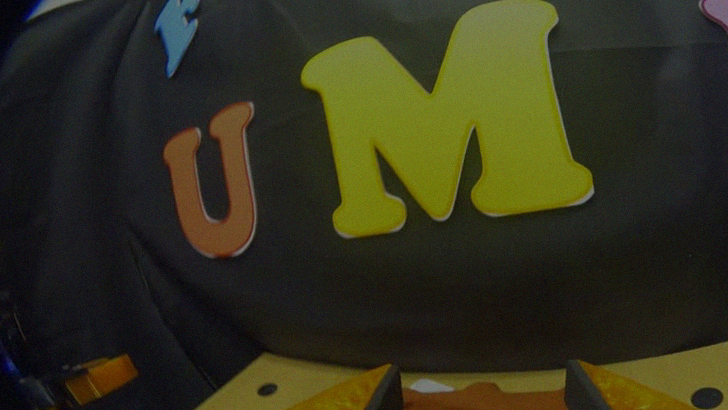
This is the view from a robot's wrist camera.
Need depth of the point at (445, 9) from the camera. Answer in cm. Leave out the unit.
41.3
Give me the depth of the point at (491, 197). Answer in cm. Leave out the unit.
42.2
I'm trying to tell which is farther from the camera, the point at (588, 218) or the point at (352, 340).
point at (352, 340)
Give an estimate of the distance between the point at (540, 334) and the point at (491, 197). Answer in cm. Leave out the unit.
27.2
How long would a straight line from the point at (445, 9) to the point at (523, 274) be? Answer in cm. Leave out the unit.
44.5
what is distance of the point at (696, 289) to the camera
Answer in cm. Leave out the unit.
31.9
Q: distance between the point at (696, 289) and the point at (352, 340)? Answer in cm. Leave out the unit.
61.4
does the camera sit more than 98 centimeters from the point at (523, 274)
no
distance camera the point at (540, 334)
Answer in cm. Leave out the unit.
46.3
